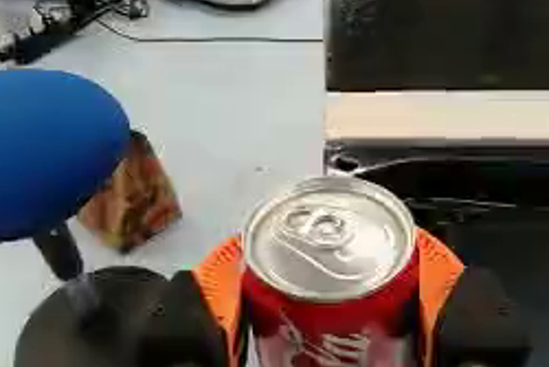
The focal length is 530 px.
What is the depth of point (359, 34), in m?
0.418
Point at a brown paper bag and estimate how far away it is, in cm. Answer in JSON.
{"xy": [132, 207], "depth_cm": 118.3}
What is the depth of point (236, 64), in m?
1.880
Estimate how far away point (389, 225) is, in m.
0.168
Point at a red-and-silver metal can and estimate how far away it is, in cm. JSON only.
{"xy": [332, 245], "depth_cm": 16.0}
